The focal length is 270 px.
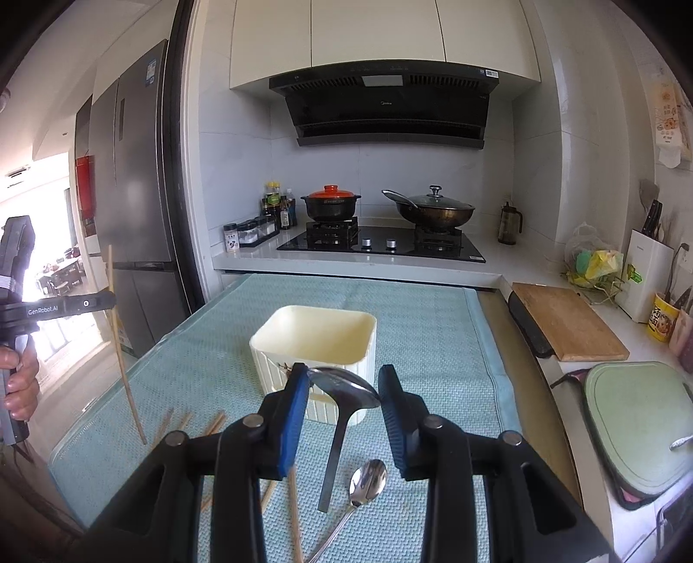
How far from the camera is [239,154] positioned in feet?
3.280

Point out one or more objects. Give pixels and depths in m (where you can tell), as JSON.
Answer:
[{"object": "wooden cutting board", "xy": [563, 325], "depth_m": 0.407}, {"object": "teal mat", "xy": [433, 346], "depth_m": 0.525}, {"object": "steel spoon", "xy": [346, 387], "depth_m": 0.110}, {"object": "green board", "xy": [637, 415]}, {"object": "fridge", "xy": [134, 195], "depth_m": 0.860}, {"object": "chopstick", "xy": [120, 356]}]

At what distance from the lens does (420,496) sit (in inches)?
9.78

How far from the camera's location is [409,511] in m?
0.232

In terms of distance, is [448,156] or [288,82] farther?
[448,156]

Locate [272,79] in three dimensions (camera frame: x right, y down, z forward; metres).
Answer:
(-0.281, -0.879, 0.766)

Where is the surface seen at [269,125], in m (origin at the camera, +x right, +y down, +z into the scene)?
(-0.395, -0.937, 1.175)

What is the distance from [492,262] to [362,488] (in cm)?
81.5

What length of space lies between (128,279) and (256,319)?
42.57 inches

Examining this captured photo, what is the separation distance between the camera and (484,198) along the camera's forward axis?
1.104 meters

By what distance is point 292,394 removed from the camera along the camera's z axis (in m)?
0.088

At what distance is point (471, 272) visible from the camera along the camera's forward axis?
28.84 inches

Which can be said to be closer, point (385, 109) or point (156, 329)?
point (385, 109)

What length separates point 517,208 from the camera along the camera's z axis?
99.8 cm

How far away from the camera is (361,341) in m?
0.417

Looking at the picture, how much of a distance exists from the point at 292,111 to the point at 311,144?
0.654ft

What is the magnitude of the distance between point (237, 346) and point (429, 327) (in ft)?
1.419

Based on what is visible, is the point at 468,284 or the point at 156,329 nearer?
the point at 468,284
